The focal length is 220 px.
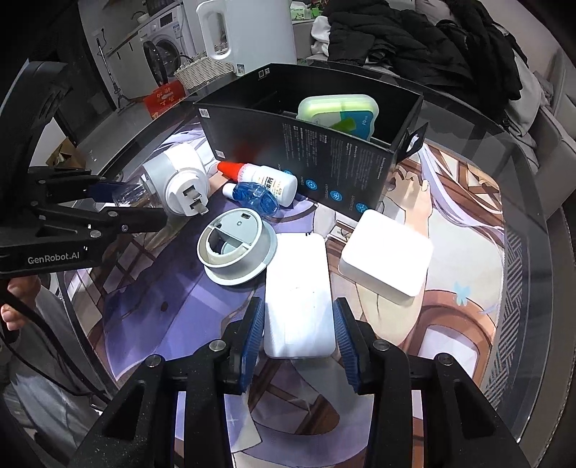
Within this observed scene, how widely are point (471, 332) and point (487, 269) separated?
60mm

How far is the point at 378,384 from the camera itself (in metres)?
0.063

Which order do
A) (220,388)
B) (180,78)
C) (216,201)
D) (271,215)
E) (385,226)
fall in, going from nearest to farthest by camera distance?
(220,388), (385,226), (271,215), (216,201), (180,78)

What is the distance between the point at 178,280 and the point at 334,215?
0.134 meters

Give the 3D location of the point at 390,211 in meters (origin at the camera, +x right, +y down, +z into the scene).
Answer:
(0.076, -0.032, 0.170)

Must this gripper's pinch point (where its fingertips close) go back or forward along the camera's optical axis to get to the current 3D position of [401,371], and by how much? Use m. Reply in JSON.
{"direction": "back", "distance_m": 0.068}

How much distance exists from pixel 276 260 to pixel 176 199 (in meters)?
0.082

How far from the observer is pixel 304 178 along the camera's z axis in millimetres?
161

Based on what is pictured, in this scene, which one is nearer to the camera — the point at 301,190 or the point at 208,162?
the point at 301,190

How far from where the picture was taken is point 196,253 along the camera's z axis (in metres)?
0.162

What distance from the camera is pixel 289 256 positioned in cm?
14.0

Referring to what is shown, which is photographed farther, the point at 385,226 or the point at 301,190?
the point at 301,190

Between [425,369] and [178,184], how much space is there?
0.172m

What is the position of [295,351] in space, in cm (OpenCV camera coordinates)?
(-0.2, 5.7, 11.3)

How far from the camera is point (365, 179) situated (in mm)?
126

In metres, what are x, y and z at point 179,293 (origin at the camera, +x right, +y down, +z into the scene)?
(-0.091, 0.033, 0.148)

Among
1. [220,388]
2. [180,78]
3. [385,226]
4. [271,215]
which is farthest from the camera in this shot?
[180,78]

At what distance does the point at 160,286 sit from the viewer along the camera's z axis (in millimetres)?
152

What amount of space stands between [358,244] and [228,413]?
0.454 feet

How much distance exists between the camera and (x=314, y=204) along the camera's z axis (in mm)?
176

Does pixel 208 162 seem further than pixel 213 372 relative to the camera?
Yes

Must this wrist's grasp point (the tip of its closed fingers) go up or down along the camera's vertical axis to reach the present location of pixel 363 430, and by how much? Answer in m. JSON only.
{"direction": "down", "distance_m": 0.077}

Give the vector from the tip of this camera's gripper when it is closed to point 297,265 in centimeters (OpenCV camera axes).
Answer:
(-0.1, -2.6, 0.7)

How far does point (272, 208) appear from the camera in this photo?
6.18 inches

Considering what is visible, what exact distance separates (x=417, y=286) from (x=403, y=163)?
14.0 centimetres

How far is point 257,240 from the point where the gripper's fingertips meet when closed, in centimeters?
4.9

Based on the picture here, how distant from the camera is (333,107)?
0.363 feet
